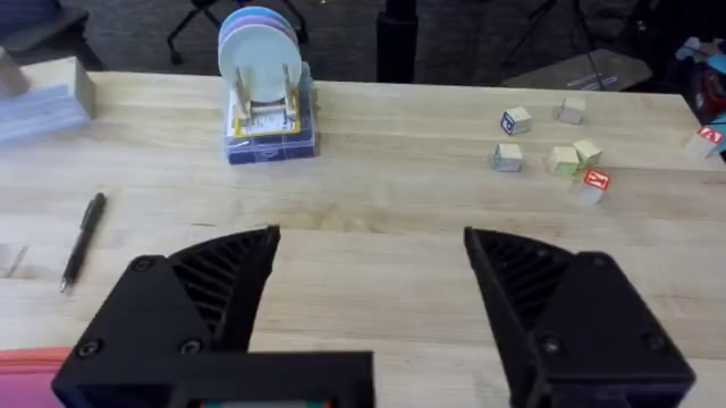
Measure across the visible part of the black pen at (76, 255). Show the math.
Physical size ≈ 13.8 cm
Edges: (62, 292), (101, 194)
Apparent size = √((101 − 62)² + (292 − 194)²) = 105 px
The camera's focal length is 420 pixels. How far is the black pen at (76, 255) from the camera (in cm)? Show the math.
Depth = focal length × physical size / apparent size = 420 × 13.8 / 105 = 55.2 cm
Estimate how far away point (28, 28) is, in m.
1.092
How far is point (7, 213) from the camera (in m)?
0.555
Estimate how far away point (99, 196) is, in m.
0.562
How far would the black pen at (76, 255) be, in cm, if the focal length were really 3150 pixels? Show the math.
Depth = focal length × physical size / apparent size = 3150 × 13.8 / 105 = 414.0 cm
